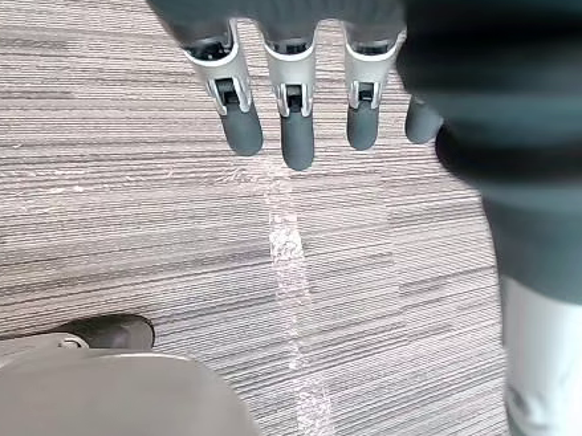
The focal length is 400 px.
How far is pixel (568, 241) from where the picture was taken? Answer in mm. That's 49 mm.
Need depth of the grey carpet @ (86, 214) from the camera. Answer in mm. I'd estimate 500 mm.
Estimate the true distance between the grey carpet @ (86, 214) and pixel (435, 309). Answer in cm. Somewhere around 54 cm.
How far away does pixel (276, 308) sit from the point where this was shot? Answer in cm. About 57 cm.
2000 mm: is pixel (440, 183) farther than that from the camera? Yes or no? No
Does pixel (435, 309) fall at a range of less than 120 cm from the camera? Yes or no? Yes
